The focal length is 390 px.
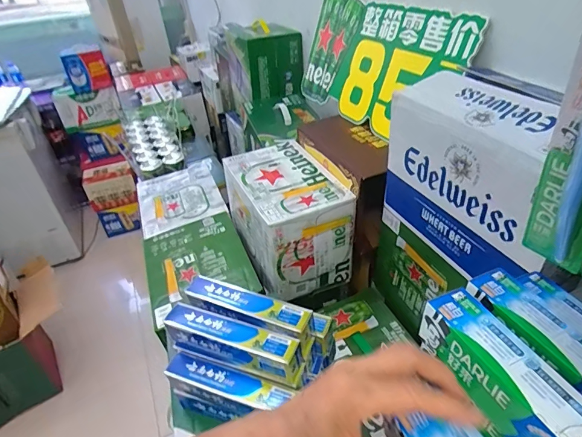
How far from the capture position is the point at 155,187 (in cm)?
110.9

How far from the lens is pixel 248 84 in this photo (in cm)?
139.1

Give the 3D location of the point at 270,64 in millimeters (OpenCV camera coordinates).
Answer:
(-67, -493, 1256)

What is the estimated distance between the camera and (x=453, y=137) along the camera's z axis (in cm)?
48.3

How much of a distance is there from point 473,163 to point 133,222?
2.443 meters

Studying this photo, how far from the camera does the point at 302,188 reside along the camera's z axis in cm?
76.1

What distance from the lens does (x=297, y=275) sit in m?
0.754

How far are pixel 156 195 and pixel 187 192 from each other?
0.299ft

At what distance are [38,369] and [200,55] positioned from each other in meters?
1.785

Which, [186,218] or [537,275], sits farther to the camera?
[186,218]

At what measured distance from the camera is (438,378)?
246 mm

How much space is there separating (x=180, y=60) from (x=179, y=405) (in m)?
2.332

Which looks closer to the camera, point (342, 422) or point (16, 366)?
point (342, 422)

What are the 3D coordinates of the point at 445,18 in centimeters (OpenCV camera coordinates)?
(26.2, -33.8, 66.4)

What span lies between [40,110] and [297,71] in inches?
76.83

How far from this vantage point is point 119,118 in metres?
2.290

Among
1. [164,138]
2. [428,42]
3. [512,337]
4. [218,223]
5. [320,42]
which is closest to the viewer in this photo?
[512,337]

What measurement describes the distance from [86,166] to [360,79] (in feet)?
7.162

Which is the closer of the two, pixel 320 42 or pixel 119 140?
pixel 320 42

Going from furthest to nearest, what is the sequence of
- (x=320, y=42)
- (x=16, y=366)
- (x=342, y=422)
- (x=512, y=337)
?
(x=16, y=366)
(x=320, y=42)
(x=512, y=337)
(x=342, y=422)

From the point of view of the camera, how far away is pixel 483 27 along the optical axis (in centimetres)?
60.4

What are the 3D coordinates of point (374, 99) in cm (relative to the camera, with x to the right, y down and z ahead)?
(17.5, -25.0, 82.8)

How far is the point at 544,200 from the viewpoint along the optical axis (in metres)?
0.273
